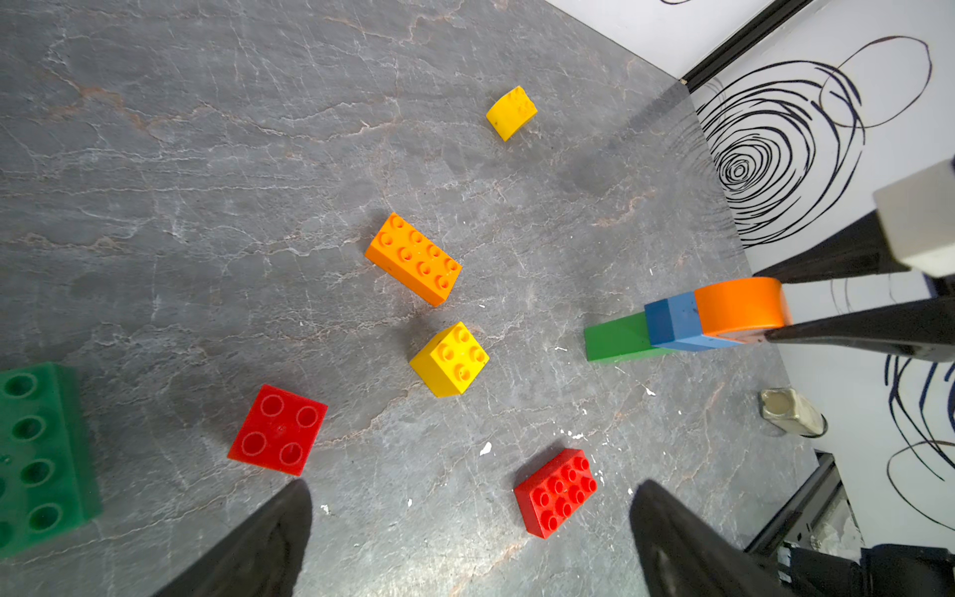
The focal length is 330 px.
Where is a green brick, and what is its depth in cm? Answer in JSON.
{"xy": [618, 341], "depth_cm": 29.8}
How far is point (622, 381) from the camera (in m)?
0.35
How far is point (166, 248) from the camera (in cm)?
18.0
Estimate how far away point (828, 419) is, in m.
0.57
